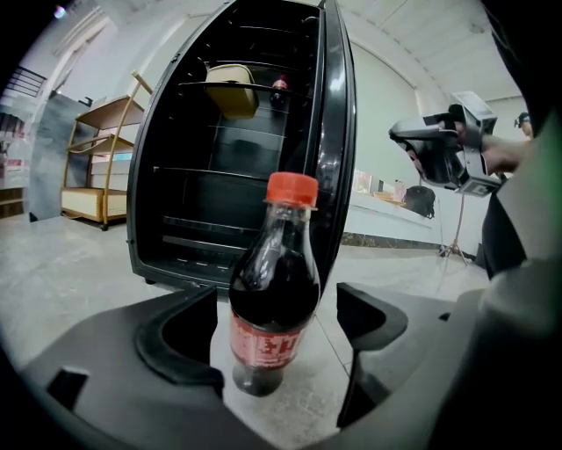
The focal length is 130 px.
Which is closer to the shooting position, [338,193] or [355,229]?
[338,193]

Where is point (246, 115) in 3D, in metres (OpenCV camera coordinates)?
(-0.100, -0.318, 0.321)

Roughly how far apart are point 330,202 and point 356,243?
2.987 feet

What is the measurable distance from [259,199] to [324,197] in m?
0.243

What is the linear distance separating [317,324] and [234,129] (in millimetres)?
692

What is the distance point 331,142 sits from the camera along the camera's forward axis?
0.583 ft

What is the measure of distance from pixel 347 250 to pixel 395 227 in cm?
66.8

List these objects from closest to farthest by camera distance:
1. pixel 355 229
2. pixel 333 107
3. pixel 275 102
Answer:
pixel 333 107, pixel 275 102, pixel 355 229

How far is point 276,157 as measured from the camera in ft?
1.655

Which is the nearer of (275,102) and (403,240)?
(275,102)

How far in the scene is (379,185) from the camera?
3.714 ft

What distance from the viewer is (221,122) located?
433mm

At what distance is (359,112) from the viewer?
959 mm

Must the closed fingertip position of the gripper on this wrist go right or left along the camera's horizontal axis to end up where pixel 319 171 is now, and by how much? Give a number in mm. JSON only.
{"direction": "right", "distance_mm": 50}

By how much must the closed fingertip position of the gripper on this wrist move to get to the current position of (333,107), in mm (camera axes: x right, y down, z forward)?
(78, -241, 56)

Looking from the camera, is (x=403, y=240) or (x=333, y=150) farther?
(x=403, y=240)

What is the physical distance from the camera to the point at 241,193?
0.383m

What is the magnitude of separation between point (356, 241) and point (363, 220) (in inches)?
6.49

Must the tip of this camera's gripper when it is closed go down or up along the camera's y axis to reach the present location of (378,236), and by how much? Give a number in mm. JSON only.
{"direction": "down", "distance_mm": 60}

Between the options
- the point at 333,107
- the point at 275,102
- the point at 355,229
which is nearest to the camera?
the point at 333,107

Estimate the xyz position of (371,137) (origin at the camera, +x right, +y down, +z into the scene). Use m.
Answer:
(0.911, -0.855, 1.028)

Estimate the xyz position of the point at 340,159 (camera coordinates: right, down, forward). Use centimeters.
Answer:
(9.1, -9.7, 18.0)

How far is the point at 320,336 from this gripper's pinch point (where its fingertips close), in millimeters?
223

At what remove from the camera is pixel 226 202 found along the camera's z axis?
0.383 metres

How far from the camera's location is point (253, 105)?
0.940ft

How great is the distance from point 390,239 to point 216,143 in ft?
4.742

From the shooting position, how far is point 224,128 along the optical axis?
444mm
